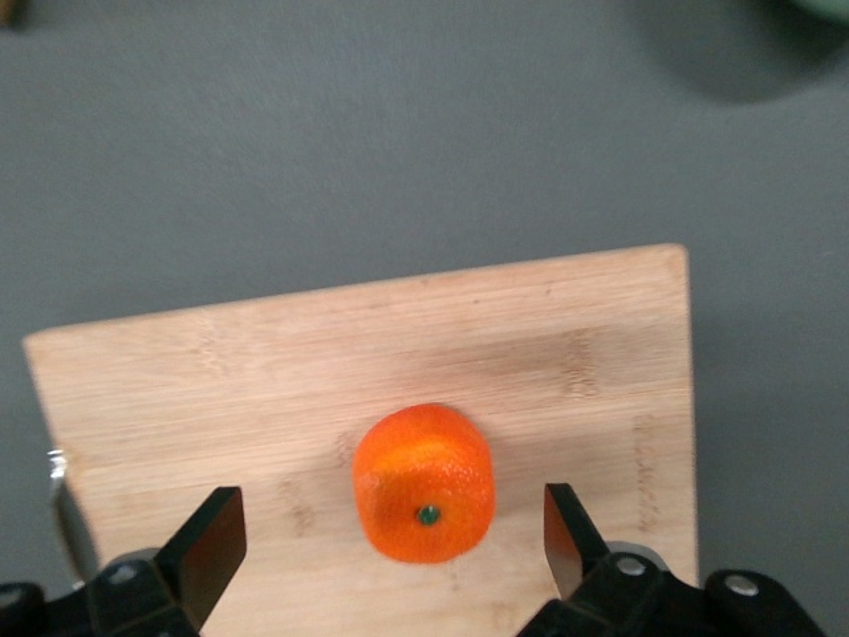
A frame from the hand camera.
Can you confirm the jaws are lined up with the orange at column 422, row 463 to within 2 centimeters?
yes

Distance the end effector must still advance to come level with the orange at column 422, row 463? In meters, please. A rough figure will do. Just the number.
0.05

